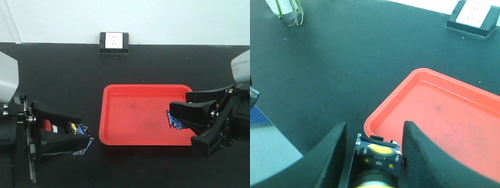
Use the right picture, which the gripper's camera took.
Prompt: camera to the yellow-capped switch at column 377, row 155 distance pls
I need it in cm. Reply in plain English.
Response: About 12 cm.

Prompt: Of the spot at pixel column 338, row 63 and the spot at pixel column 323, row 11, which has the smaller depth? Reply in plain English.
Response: Pretty sure it's the spot at pixel column 338, row 63.

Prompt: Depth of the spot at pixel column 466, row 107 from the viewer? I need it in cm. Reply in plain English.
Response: Looks like 48 cm.

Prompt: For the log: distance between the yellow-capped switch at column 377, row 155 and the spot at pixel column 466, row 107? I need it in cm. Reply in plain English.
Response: About 43 cm apart.

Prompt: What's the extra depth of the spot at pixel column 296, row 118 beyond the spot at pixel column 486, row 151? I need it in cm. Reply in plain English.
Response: 12 cm, approximately.

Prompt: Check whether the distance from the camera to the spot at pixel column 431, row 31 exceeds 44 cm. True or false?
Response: true

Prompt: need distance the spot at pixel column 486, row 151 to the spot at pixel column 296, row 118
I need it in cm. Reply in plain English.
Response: 46 cm or so.

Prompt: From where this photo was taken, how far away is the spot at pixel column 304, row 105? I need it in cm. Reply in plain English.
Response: Maybe 55 cm.

